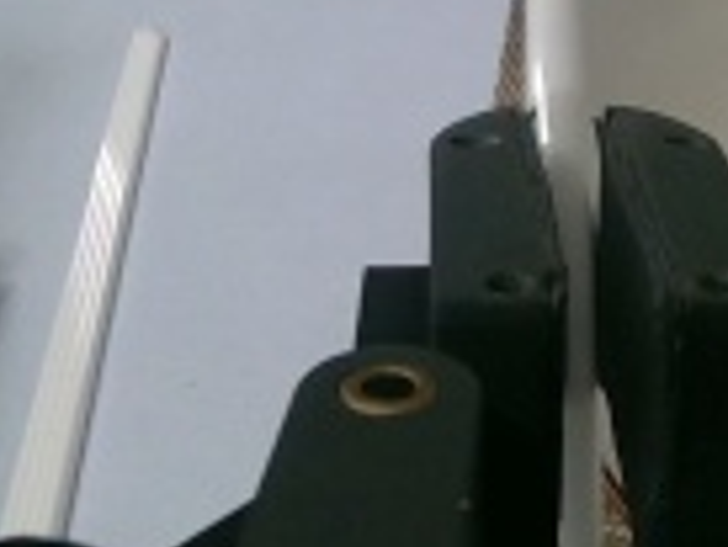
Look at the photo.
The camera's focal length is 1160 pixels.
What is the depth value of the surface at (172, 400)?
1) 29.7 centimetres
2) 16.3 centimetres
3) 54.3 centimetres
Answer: 1)
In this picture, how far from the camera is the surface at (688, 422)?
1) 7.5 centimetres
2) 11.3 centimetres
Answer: 1)
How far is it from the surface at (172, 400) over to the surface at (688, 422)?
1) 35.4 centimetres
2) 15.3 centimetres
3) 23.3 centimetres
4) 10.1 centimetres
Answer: 3)
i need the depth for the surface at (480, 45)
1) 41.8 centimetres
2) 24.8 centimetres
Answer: 2)
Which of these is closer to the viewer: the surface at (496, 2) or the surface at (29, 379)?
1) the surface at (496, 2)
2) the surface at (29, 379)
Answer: 1)
